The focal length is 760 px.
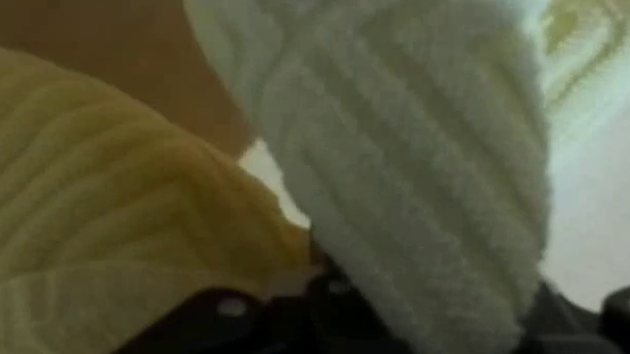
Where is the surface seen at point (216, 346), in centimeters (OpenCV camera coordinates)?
(-1.4, 2.5, 10.9)

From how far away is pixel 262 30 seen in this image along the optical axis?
0.396ft

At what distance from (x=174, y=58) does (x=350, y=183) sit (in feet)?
0.461

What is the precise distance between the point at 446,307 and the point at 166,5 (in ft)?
0.493

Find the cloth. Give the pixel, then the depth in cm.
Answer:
(393, 49), 11.6 cm

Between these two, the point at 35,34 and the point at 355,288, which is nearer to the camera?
the point at 355,288

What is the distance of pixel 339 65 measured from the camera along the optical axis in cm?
11.7

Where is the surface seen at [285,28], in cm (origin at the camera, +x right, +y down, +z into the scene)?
(-0.5, -2.3, 11.9)

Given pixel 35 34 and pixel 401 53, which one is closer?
pixel 401 53

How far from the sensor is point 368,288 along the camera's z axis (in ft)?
0.406

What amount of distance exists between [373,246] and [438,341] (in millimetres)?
19

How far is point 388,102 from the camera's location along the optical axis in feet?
0.385

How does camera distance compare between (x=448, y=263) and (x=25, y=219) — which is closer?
(x=448, y=263)

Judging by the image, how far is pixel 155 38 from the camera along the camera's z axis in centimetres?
24.0

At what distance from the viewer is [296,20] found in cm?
11.8

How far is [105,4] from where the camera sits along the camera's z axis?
0.230 metres

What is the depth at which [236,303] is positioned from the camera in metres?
0.119

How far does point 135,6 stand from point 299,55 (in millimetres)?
131
